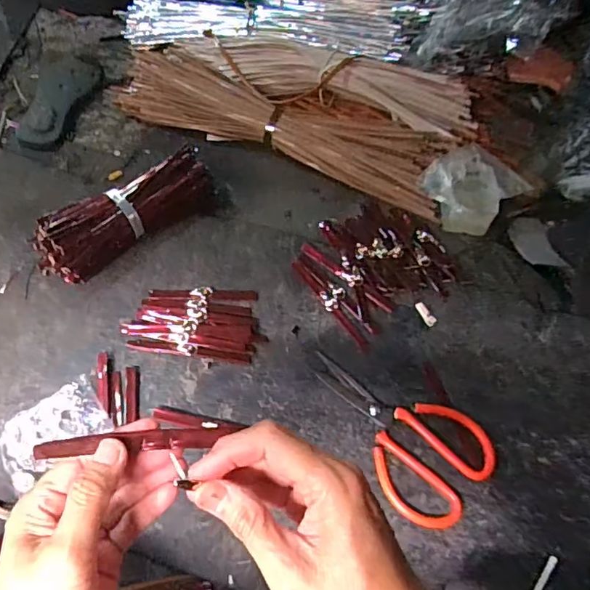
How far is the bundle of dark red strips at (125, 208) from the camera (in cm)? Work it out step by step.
Endpoints: (38, 264), (212, 178)
Real size ≈ 26.6 cm
Apparent size = √((212 − 38)² + (264 − 178)²) = 194 px
Focal length ≈ 520 px
Distance = focal length × real size / apparent size = 520 × 26.6 / 194 = 71.3 cm
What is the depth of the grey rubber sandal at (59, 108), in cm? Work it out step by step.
Endpoints: (79, 55), (41, 151)
Real size ≈ 17.8 cm
Apparent size = √((79 − 41)² + (151 − 55)²) = 103 px
Distance = focal length × real size / apparent size = 520 × 17.8 / 103 = 89.9 cm
